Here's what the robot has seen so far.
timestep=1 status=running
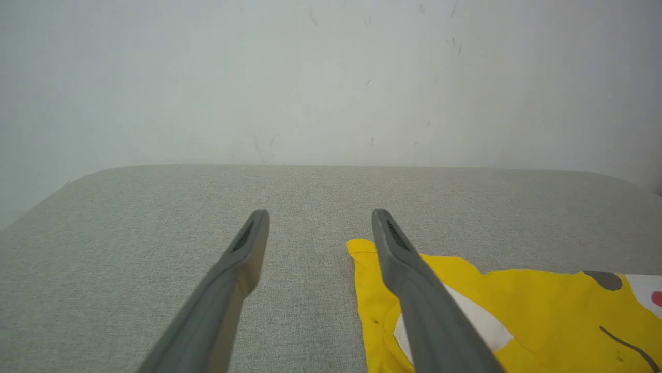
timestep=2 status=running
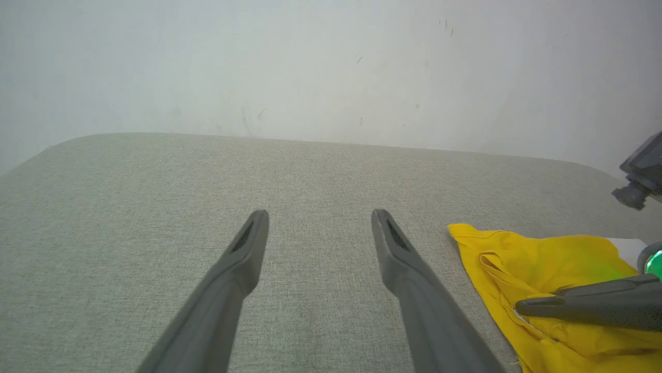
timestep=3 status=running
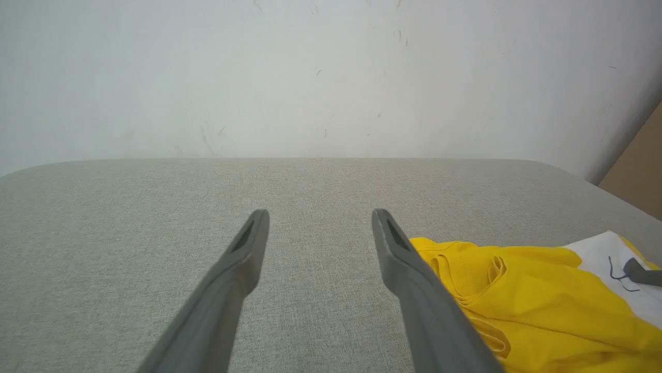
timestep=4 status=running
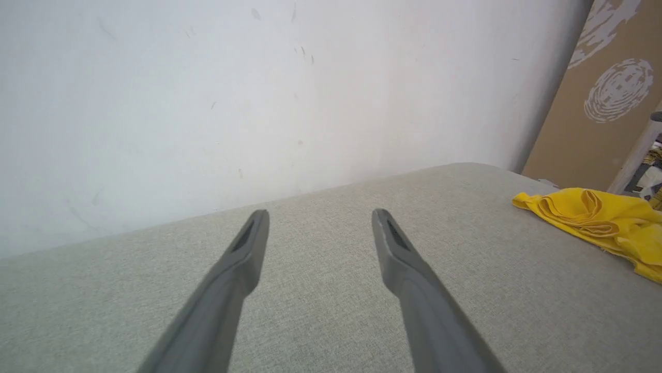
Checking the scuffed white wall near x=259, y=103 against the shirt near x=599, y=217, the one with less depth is the shirt.
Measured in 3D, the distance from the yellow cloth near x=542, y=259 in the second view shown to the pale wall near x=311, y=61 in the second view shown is 19.2 inches.
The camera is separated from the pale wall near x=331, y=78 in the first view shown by 20.5 inches.
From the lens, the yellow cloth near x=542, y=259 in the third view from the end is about 8.4 inches away.
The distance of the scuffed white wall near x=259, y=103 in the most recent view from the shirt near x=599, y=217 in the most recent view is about 20.4 inches.
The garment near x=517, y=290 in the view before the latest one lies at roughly 7.5 inches from the camera.
